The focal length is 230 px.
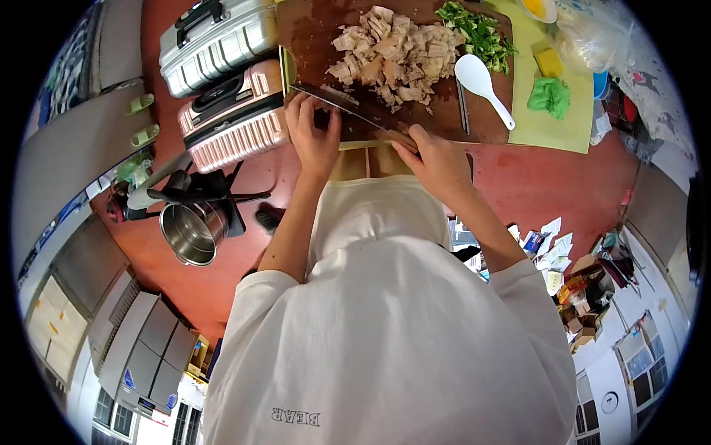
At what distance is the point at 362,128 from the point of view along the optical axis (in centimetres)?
38.8

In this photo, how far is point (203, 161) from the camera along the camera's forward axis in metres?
0.57

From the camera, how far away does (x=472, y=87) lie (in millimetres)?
322

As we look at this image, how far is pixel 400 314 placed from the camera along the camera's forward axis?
21.1 centimetres

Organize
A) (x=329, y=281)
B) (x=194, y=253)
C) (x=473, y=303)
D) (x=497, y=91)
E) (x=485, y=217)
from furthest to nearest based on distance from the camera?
(x=194, y=253) → (x=497, y=91) → (x=485, y=217) → (x=329, y=281) → (x=473, y=303)

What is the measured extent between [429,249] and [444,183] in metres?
0.09

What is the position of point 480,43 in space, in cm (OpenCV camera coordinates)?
(22.2, -33.5, 26.3)

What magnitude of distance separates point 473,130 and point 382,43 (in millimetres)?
239

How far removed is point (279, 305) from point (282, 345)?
67 mm

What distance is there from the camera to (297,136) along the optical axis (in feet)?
1.02

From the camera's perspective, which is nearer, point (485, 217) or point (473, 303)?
point (473, 303)

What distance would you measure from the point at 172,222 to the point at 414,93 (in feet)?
3.78

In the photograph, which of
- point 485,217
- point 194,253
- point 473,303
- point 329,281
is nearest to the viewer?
point 473,303

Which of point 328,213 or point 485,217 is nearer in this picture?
point 485,217

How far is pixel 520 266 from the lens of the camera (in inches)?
10.73

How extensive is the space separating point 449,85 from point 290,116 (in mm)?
285

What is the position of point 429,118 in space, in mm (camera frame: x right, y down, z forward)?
(131, -202, 370)

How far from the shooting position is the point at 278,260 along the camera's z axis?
0.32 m

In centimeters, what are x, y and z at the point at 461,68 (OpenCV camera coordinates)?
(18.4, -28.6, 30.1)

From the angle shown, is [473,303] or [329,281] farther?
[329,281]

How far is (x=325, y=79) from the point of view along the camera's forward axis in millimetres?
326

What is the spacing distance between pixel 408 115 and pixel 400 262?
26.6 cm

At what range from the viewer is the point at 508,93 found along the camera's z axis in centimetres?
32.2
